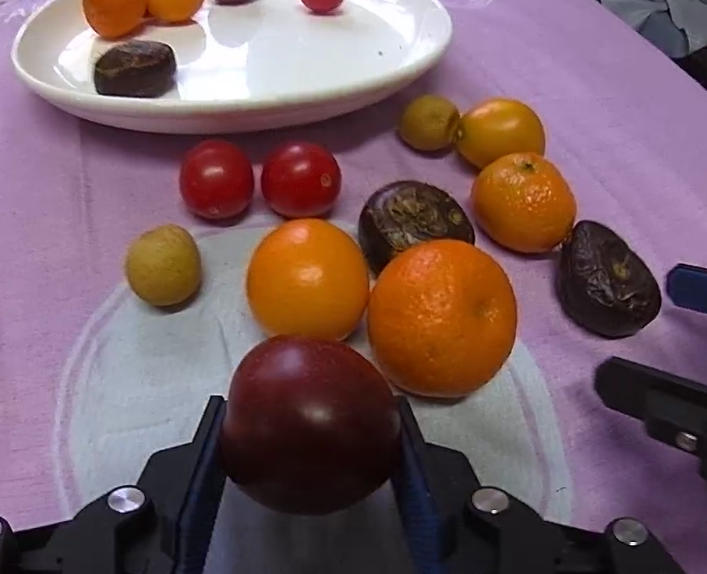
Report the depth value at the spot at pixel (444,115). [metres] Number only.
0.201

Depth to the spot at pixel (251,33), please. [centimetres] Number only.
26.0

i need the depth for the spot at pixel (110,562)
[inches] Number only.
2.2

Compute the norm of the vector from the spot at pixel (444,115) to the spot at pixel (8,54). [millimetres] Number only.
290

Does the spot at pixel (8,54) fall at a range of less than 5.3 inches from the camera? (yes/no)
no

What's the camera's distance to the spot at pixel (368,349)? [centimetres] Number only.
15.2

